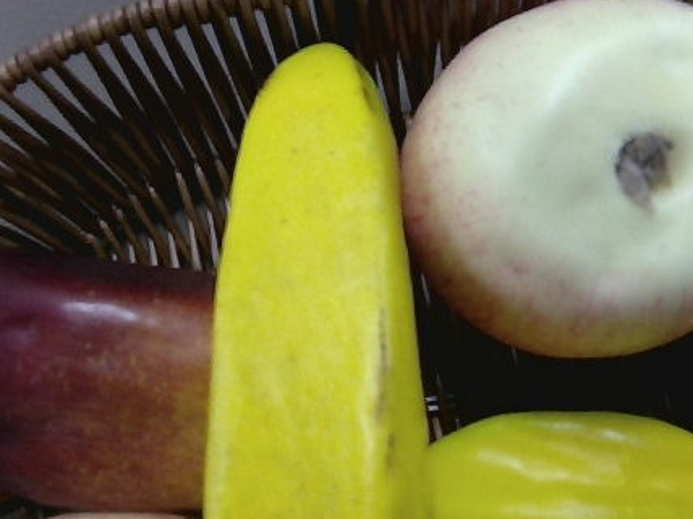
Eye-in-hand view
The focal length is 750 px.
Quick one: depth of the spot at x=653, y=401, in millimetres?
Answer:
202 millimetres
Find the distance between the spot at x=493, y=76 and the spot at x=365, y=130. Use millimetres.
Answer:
34 millimetres
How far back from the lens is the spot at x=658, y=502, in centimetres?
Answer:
14.3 centimetres
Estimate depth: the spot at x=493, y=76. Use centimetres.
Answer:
14.8 centimetres
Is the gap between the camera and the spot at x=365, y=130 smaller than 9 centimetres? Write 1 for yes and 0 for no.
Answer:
0
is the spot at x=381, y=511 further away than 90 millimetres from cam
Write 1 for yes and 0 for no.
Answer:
1
